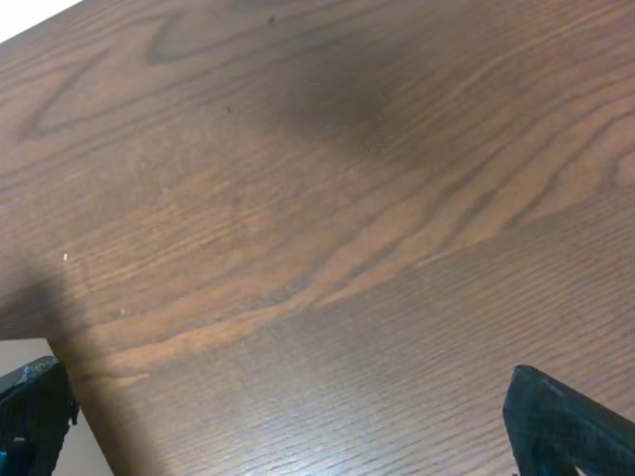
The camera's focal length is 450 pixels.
Relative to the camera, is the point at x=440, y=464 nearer than the point at x=544, y=10? True or false?
true

Quick one: the point at x=570, y=261 or the point at x=69, y=62, which is farther out from the camera?
Looks like the point at x=69, y=62.

What's the 3D distance the point at x=69, y=62 to the point at x=158, y=412?
~32.0 cm

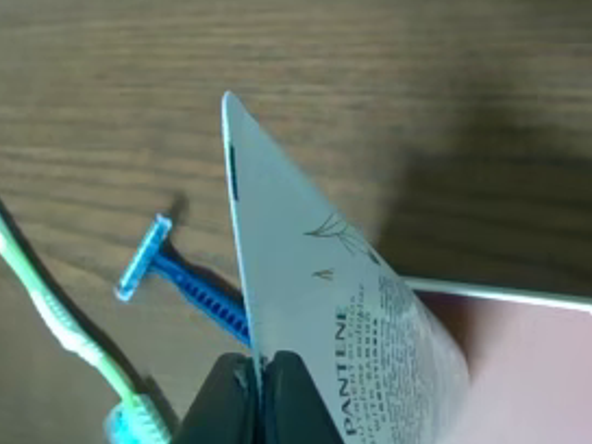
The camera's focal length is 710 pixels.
Relative to the camera, is the point at x=1, y=231 nearer than the point at x=580, y=318? True or false?
false

Quick one: the point at x=519, y=401 or the point at x=90, y=146, which is farther out from the camera?
Looks like the point at x=90, y=146.

What's the 3D distance the point at x=1, y=231 to the point at x=519, y=401?
~26.5 cm

